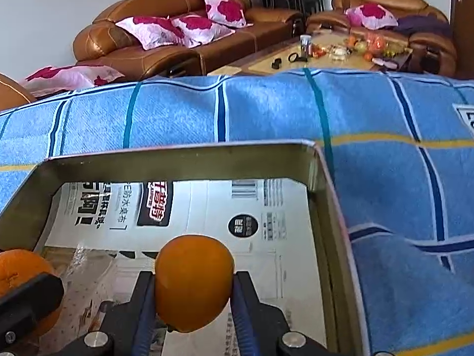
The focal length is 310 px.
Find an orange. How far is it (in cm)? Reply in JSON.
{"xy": [194, 268], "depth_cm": 11.1}
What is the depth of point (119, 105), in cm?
25.4
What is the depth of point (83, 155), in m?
0.210
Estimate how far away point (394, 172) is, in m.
0.173
